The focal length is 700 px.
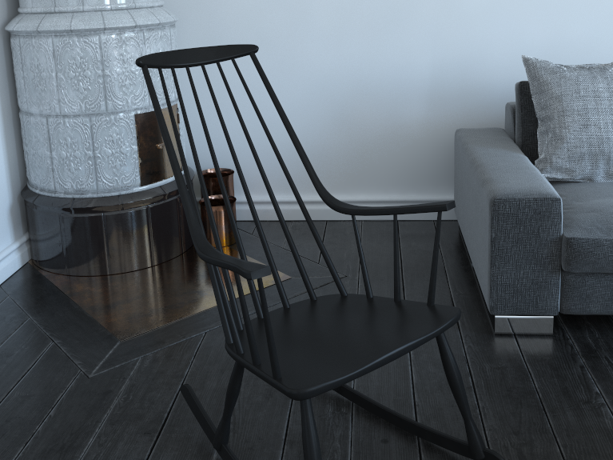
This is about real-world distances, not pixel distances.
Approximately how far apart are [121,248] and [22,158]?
65 centimetres

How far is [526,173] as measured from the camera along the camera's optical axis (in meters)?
2.45

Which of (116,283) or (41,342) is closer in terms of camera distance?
(41,342)

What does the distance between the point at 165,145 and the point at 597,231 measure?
1384 mm

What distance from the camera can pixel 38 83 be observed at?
9.06ft

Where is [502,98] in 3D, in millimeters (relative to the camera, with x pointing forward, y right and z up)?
(3259, 916, 614)

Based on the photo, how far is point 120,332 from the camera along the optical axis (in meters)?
2.52

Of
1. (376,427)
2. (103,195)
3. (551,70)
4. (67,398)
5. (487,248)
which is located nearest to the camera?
(376,427)

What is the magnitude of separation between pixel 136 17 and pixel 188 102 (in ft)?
2.33

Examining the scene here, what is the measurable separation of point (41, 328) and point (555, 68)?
7.03 ft

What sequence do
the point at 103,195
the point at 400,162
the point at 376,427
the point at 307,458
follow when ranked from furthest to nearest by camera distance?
the point at 400,162 > the point at 103,195 > the point at 376,427 > the point at 307,458

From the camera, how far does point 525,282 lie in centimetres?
233

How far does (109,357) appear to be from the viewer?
2373mm

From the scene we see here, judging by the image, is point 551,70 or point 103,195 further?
point 103,195

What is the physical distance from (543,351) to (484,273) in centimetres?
30

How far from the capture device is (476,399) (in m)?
2.12

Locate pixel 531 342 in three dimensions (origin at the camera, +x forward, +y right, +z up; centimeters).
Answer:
(237, 72, -36)

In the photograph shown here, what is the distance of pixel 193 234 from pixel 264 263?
136 cm

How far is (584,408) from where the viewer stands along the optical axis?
204cm

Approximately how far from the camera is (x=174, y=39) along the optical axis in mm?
2990

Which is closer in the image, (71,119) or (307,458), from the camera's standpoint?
(307,458)

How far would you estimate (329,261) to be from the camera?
6.43 ft

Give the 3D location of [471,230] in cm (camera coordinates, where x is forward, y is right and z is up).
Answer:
(274, 63, 0)
